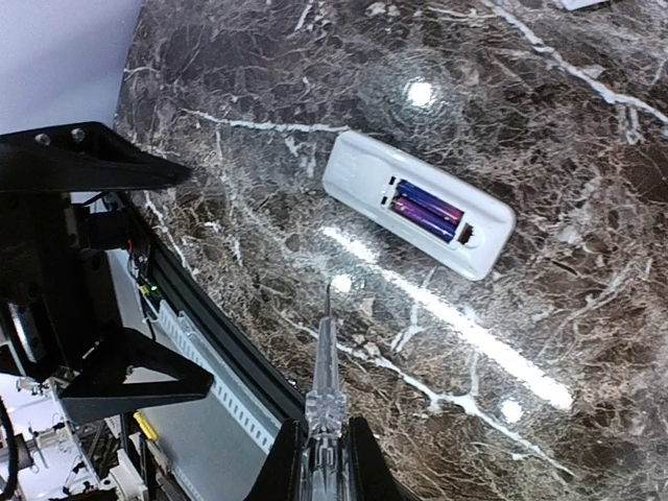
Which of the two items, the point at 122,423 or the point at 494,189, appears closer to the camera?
the point at 494,189

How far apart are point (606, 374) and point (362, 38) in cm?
28.2

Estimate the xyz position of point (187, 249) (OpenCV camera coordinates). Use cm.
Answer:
(-16.8, -0.2, 41.9)

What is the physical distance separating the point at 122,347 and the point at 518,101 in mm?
265

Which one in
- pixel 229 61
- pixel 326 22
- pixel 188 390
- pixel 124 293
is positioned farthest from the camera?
pixel 124 293

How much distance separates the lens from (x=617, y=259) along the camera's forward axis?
153 millimetres

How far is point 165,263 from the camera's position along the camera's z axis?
18.17 inches

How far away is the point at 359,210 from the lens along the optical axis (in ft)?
0.779

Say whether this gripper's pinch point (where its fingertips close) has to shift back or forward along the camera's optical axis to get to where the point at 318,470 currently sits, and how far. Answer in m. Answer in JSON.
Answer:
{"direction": "back", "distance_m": 0.027}

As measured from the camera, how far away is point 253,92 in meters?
0.310

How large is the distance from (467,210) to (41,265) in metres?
0.220

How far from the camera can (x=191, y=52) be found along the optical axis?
0.369m

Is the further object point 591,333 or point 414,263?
point 414,263

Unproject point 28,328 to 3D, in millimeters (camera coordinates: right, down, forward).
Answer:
(-141, 37, 128)

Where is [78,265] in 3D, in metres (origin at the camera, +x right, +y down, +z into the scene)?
(-0.128, 0.007, 0.156)

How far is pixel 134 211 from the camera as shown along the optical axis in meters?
0.517

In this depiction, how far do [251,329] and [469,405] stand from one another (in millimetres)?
226

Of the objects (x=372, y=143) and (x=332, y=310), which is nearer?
(x=372, y=143)

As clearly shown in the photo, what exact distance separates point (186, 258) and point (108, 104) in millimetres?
384

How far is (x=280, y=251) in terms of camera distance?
315mm

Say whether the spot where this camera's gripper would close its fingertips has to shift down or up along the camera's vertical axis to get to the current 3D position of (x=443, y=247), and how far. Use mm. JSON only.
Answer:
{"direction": "up", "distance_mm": 54}

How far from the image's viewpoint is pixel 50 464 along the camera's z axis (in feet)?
6.998

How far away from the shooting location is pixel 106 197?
0.562 meters

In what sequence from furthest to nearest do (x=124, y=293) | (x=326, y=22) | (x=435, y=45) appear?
(x=124, y=293) → (x=326, y=22) → (x=435, y=45)

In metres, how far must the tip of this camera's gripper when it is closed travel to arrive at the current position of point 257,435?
0.343

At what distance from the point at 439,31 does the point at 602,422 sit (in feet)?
0.901

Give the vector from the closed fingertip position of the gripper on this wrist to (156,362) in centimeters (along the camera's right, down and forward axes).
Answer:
(-8.9, 0.7, 7.4)
